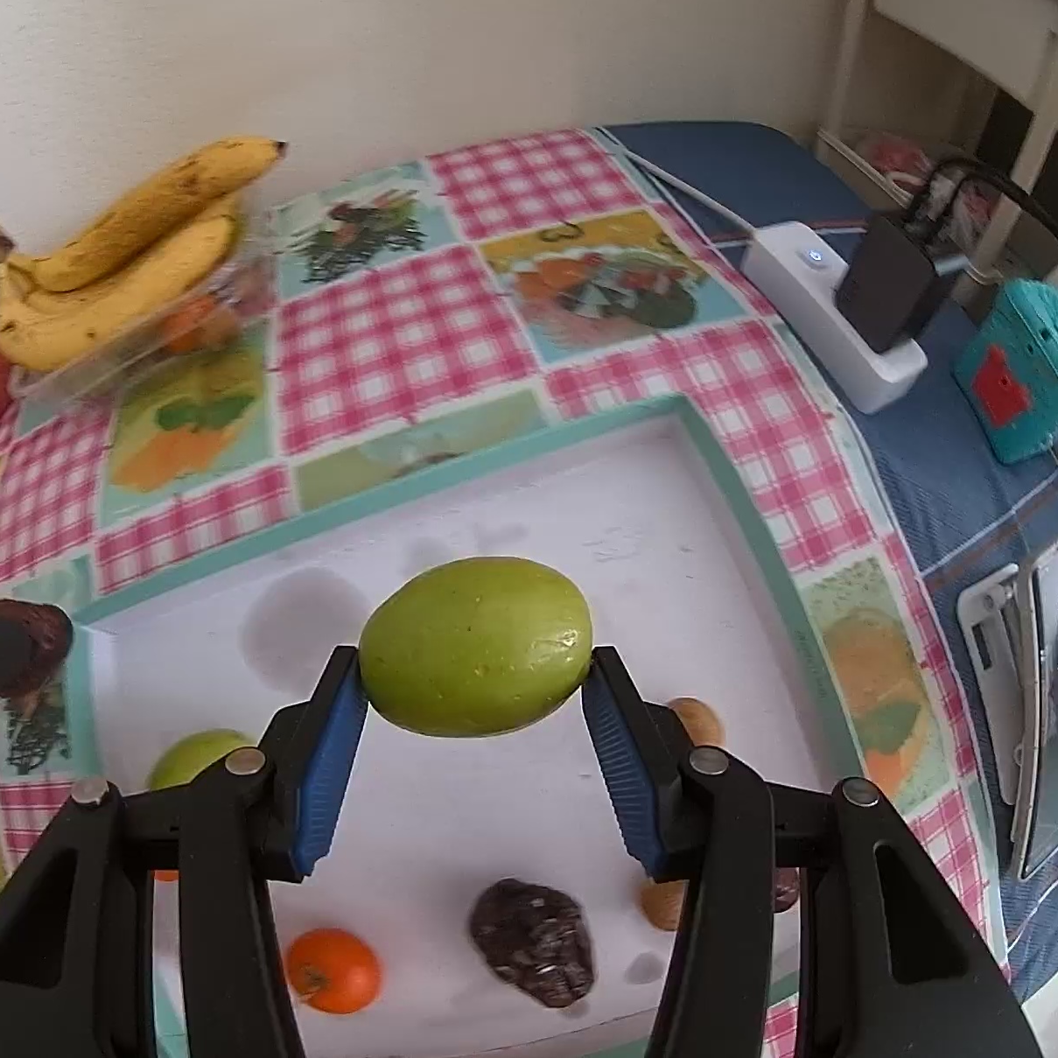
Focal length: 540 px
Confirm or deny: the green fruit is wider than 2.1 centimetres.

yes

